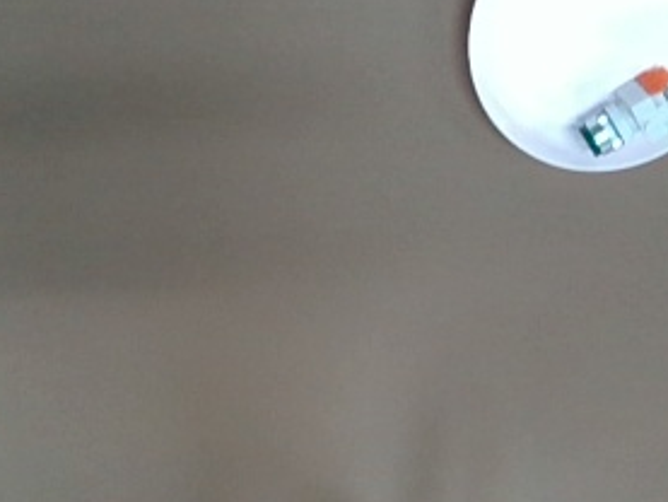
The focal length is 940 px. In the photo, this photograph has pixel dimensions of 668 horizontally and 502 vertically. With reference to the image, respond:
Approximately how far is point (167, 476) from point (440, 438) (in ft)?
0.72

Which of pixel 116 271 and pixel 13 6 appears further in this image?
pixel 116 271

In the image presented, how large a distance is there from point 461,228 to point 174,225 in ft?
0.66

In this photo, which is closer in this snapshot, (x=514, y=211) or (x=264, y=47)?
(x=264, y=47)

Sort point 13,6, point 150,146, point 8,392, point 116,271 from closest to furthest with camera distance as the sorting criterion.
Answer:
point 13,6 < point 150,146 < point 116,271 < point 8,392

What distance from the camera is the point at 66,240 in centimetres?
65.6

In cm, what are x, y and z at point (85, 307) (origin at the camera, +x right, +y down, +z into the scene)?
(-17.9, 4.1, 68.1)

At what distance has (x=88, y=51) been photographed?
59.6 centimetres

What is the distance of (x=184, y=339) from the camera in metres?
0.70

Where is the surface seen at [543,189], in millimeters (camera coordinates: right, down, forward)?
(147, -43, 649)

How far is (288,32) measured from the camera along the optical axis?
594 mm

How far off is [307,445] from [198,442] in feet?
0.28

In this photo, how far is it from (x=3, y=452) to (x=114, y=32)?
1.154 feet

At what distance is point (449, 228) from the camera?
66.1 centimetres

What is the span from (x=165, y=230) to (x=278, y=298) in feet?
0.31

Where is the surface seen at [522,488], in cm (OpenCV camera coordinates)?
(15.6, 19.6, 77.5)

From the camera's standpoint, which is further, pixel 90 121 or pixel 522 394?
pixel 522 394

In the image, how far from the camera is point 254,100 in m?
0.61

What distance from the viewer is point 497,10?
22.93 inches

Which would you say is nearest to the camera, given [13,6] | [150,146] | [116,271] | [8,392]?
[13,6]

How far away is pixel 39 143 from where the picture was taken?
0.62 meters

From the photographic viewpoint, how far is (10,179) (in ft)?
2.08

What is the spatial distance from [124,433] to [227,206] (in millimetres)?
213
